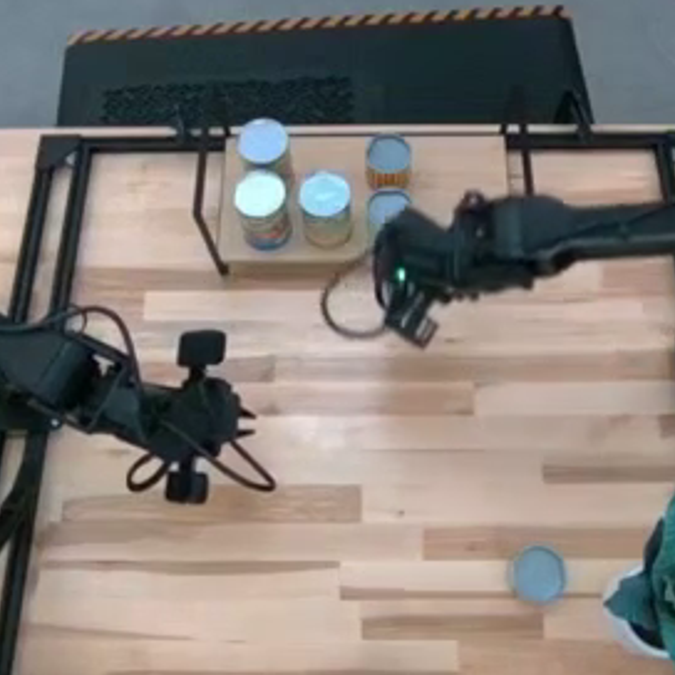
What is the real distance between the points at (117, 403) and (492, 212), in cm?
38.6
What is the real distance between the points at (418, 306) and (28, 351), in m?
0.390
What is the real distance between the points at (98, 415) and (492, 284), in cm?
38.4
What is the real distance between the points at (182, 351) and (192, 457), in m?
0.117
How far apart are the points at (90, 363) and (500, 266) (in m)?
0.392
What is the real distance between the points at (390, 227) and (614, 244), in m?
0.208
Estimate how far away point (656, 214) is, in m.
0.679
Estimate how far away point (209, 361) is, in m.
0.857
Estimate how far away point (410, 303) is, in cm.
85.4
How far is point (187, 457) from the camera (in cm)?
84.5
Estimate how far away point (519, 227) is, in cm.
70.4
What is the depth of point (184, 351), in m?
0.881
